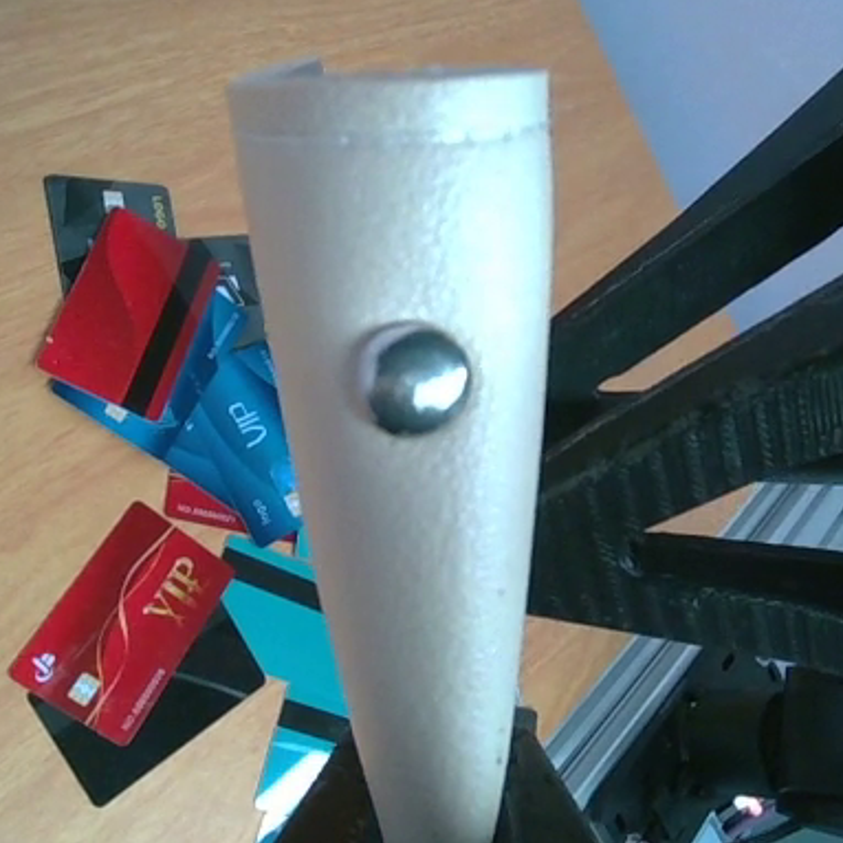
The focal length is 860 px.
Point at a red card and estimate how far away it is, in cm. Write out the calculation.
Position in the image: (100, 659)
Edge pixels: (65, 711), (183, 534)
Apparent span = sqrt((183 - 65)^2 + (711 - 534)^2) = 213 px
True span: about 8.4 cm
Distance from the camera = focal length * true span / apparent span = 860 * 8.4 / 213 = 33.9 cm
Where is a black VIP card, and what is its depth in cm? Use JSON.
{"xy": [80, 199], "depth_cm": 37.1}
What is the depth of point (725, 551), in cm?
9.7
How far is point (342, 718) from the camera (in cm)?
40.1
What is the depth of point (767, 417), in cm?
7.7
